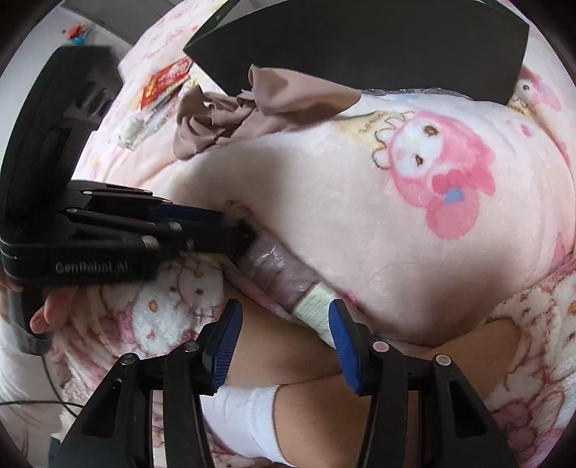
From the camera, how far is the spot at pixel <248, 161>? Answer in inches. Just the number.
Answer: 5.5
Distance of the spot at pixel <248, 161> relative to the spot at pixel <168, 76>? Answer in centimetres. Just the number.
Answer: 39.5
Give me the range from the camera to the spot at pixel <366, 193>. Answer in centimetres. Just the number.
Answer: 10.5
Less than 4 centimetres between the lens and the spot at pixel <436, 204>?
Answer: no
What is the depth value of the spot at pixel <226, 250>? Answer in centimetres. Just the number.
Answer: 13.9
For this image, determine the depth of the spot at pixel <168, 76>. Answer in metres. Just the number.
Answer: 0.303
